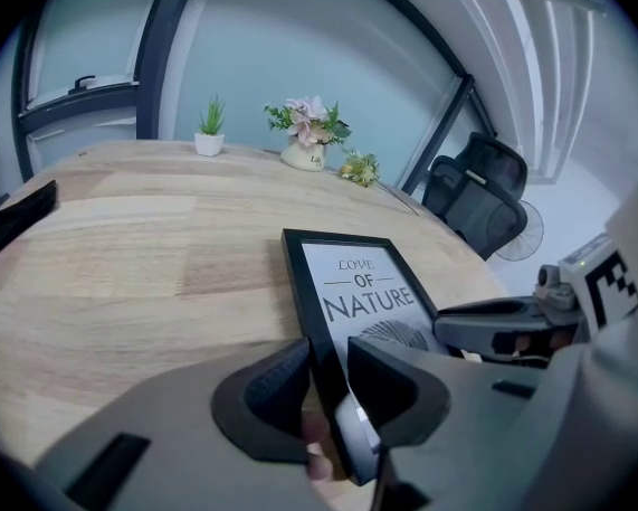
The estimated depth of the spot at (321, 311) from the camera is 0.123 metres.
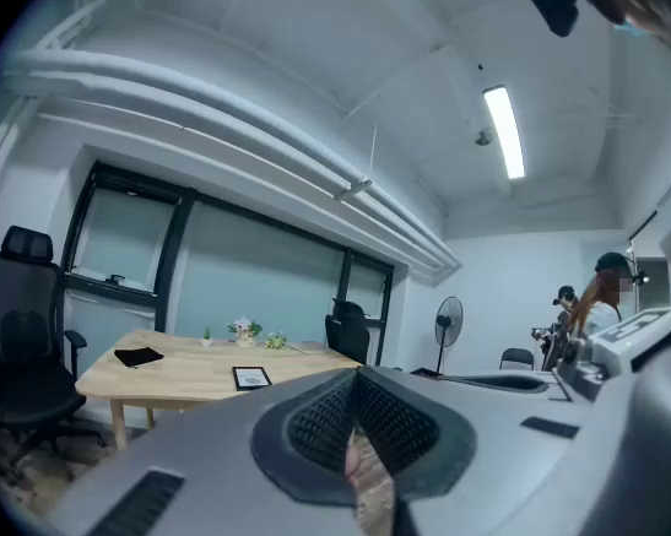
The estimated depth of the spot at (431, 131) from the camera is 1.790 metres.
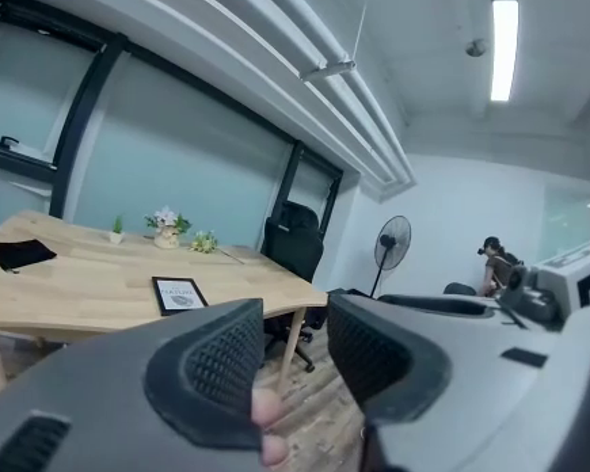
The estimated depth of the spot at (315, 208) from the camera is 2.428 metres.
